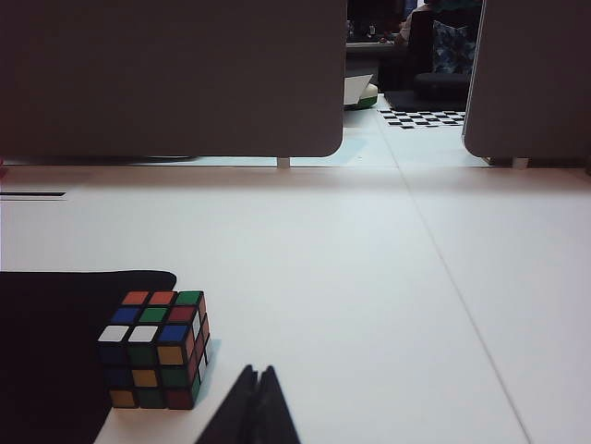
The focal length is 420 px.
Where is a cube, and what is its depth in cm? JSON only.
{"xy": [154, 342], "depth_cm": 26.4}
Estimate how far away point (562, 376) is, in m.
0.315
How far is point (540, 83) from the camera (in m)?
0.660
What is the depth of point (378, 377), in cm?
31.5
